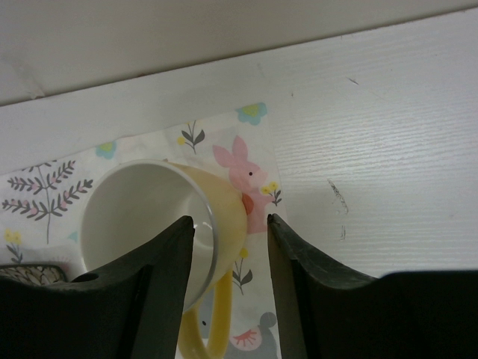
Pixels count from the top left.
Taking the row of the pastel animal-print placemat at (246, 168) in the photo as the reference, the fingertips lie below it.
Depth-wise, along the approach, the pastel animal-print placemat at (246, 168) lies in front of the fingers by 8 cm.
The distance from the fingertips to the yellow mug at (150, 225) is 8 cm.
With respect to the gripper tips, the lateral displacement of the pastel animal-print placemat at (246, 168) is 1 cm right.
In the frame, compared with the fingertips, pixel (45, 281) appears lower.
